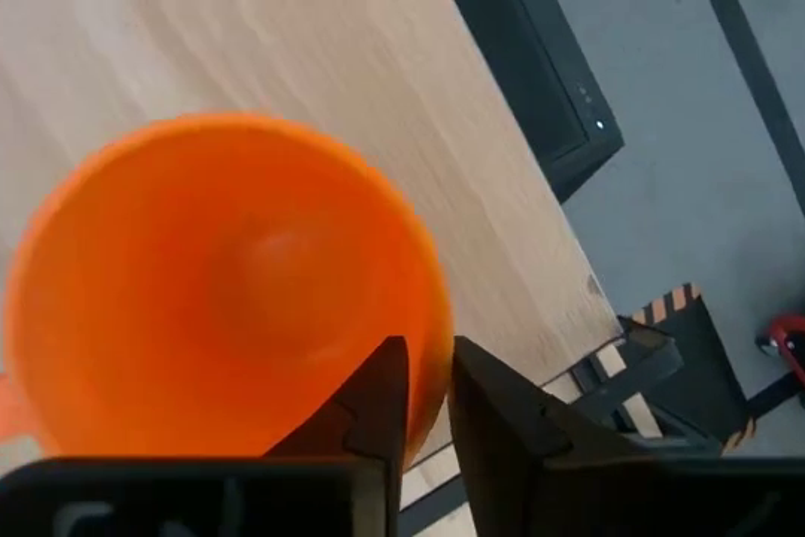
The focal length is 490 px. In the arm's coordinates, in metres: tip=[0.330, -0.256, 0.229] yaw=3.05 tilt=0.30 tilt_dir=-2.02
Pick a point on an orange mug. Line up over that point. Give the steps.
Orange mug: pixel (227, 266)
Where the gripper would land: (388, 300)
Error right in the image ≈ -0.052 m
Error up in the image ≈ 0.017 m
Image right, in the arm's axes = (cos(yaw), sin(yaw)) = (cos(3.05), sin(3.05)) = (-0.996, 0.091)
Image up, in the arm's axes = (-sin(yaw), cos(yaw)) = (-0.091, -0.996)
Move = error right × image right + error up × image up = -0.052 × (-0.996, 0.091) + 0.017 × (-0.091, -0.996) = (0.050, -0.022) m
Target = tip + move = (0.330, -0.256) + (0.050, -0.022) = (0.380, -0.278) m
Distance to move = √(0.050² + (-0.022)²) = 0.055 m
Lined up before moving (within 0.02 m)? 0.055 ≥ 0.02, so no
